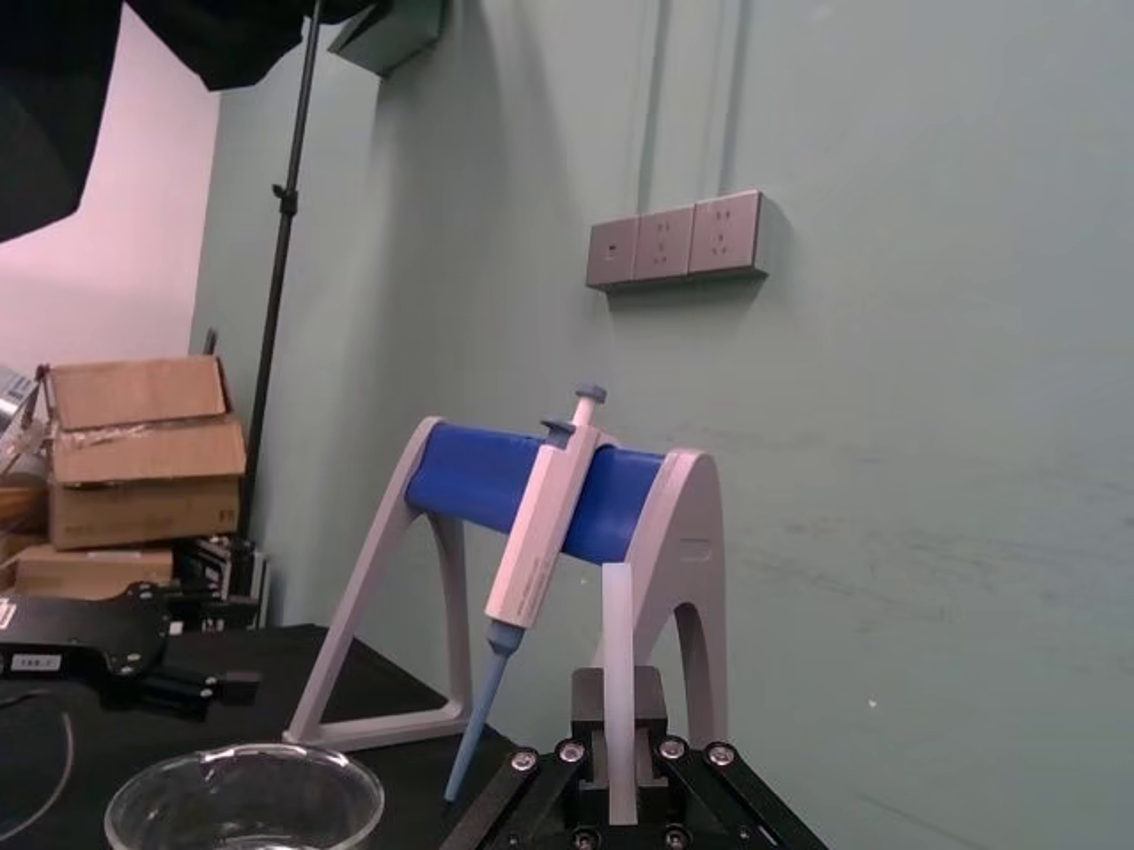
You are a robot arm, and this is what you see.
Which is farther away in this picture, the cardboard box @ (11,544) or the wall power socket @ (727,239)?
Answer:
cardboard box
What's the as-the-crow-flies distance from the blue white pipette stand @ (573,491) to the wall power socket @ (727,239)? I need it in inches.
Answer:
19.7
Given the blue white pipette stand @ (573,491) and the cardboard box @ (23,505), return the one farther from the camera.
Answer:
cardboard box
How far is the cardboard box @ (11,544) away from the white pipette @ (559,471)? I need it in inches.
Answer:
83.0
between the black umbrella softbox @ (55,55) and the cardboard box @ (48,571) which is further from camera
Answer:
cardboard box
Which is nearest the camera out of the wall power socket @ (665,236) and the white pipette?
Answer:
white pipette
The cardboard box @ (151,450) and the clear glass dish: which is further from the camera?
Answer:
cardboard box
